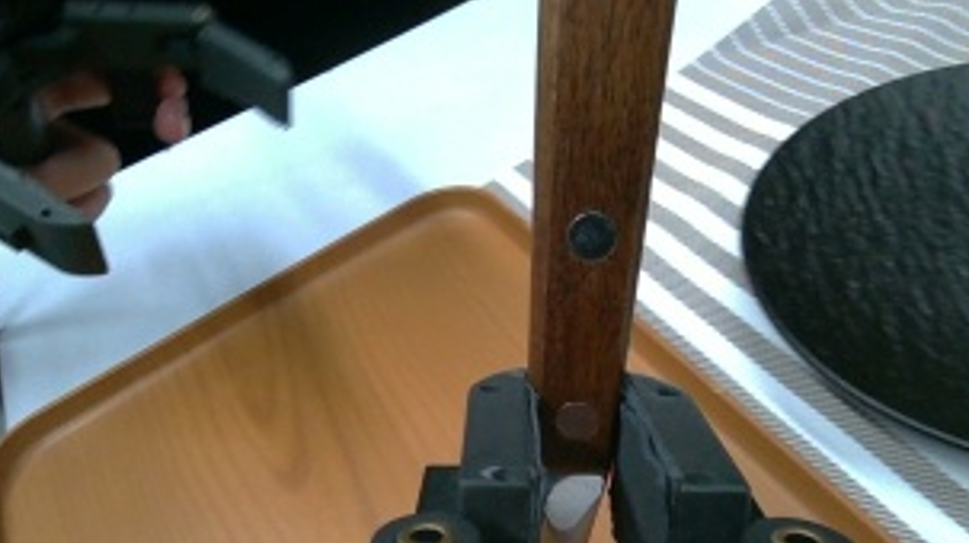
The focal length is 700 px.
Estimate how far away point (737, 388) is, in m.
0.254
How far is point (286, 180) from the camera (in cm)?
41.9
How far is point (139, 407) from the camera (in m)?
0.318
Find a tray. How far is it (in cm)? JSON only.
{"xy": [183, 499], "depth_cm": 27.7}
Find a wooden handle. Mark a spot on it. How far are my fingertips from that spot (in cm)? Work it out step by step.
Where the fingertips would meet: at (559, 417), depth ≈ 11.2 cm
Wooden handle: at (602, 30), depth ≈ 7.1 cm
Forward = object depth − fingertip depth = 7.1 − 11.2 = -4.1 cm
Right of the fingertips ≈ 0.1 cm
Down from the fingertips ≈ -4.2 cm
Straight-line distance = √(forward² + right² + down²) = √((-4.1)² + 0.1² + (-4.2)²) = 5.9 cm
